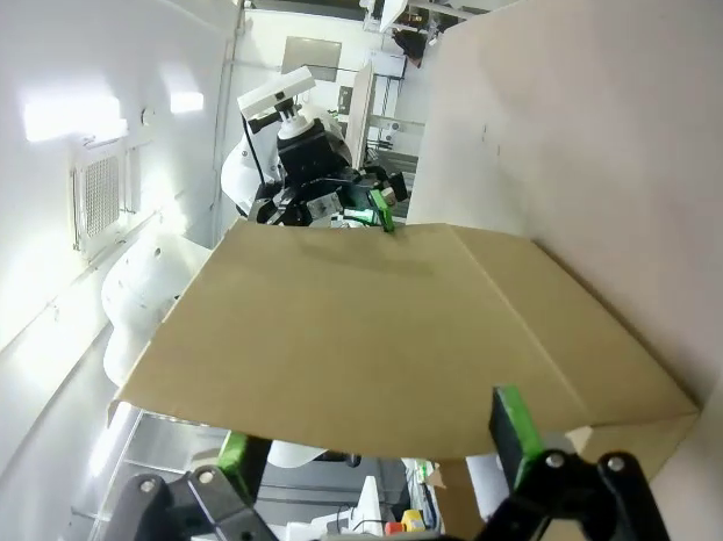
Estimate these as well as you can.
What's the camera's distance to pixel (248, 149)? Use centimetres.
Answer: The camera is 45.6 cm from pixel (248, 149).
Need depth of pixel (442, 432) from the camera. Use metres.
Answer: Around 0.134 m.
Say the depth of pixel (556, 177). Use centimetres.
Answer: 33.6 cm.
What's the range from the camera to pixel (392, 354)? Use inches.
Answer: Pixel (392, 354) sits about 7.1 in away.
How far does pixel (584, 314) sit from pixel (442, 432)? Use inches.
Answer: Around 6.1 in.
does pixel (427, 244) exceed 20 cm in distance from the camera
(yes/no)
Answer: yes
